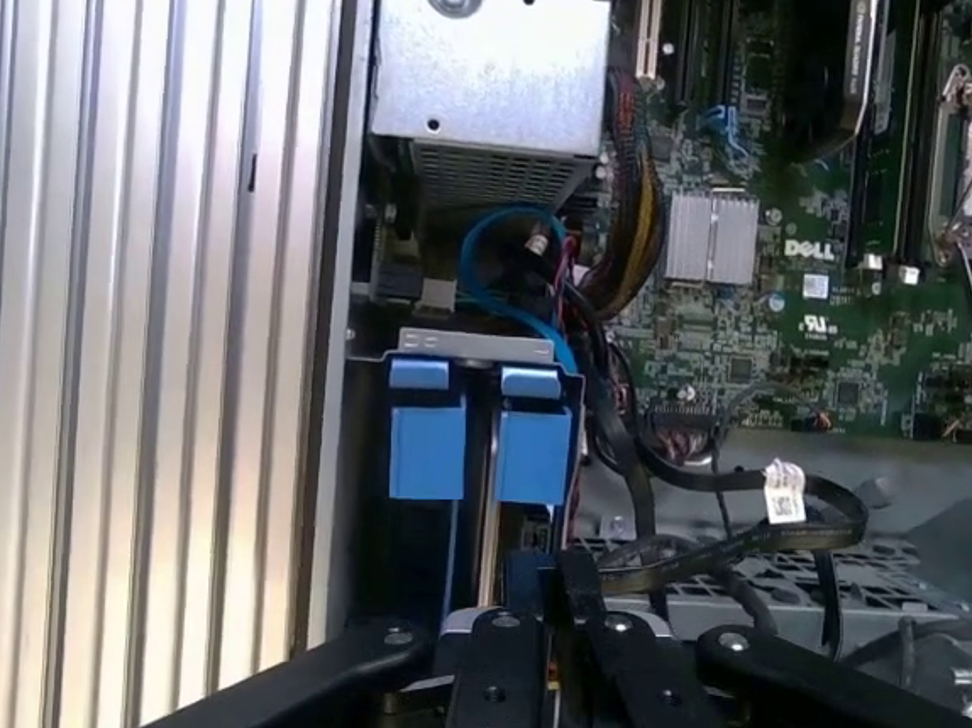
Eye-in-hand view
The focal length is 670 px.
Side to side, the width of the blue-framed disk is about 2 cm.
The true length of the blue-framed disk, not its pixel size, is 4 cm.
